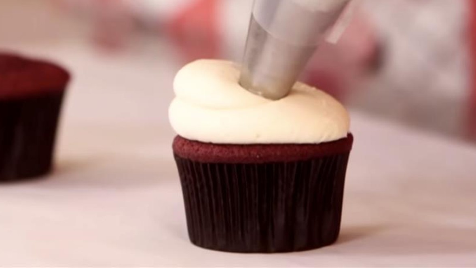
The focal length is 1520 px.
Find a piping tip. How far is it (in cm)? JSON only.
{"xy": [287, 23], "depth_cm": 54.3}
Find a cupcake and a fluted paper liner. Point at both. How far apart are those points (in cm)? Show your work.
Cupcake: pixel (258, 162), depth ~ 55.3 cm
Fluted paper liner: pixel (263, 203), depth ~ 55.9 cm
Offset in the image plane ~ 1.5 cm
Depth offset = 55.9 - 55.3 = 0.6 cm
Distance = sqrt(offset in the image plane**2 + depth offset**2) = sqrt(1.5**2 + 0.6**2) = 1.6 cm
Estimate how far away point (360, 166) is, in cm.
70.5
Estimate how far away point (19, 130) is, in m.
0.698
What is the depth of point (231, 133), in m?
0.553
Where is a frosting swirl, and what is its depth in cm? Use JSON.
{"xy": [249, 111], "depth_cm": 55.4}
